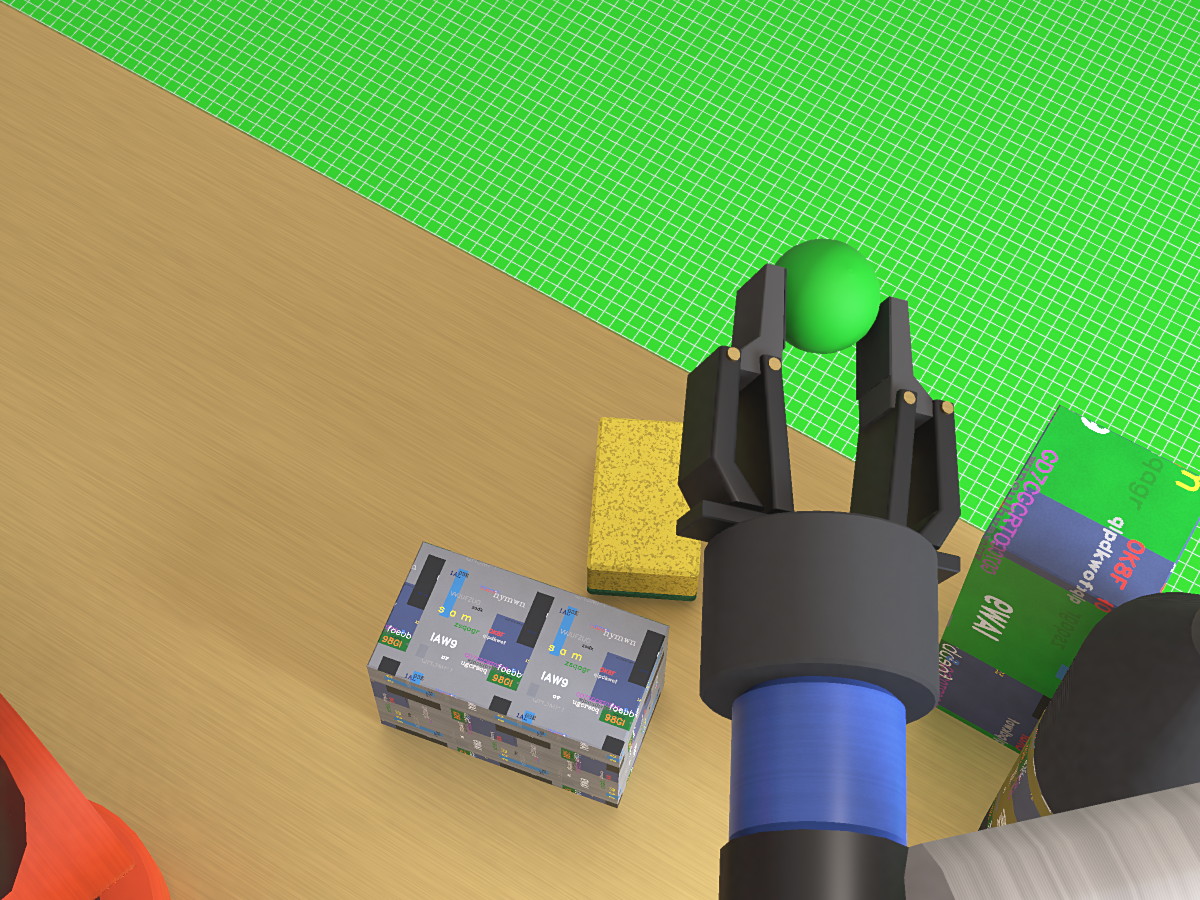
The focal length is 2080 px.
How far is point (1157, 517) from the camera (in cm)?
87.2
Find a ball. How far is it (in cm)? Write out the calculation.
Pixel: (828, 295)
Edges: (821, 239), (838, 350)
Size in pixels = √((838 - 821)² + (350 - 239)²) = 112 px
Physical size ≈ 3.8 cm
Depth = focal length · physical size / size in pixels = 2080 · 3.8 / 112 = 70.6 cm
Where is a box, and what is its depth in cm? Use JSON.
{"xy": [1059, 570], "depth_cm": 86.1}
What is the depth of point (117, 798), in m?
1.01
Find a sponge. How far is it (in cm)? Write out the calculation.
Pixel: (639, 514)
Edges: (641, 597), (653, 420)
Size in pixels = √((653 - 641)² + (597 - 420)²) = 177 px
Physical size ≈ 9.2 cm
Depth = focal length · physical size / size in pixels = 2080 · 9.2 / 177 = 108.1 cm
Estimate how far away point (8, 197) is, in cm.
117.2
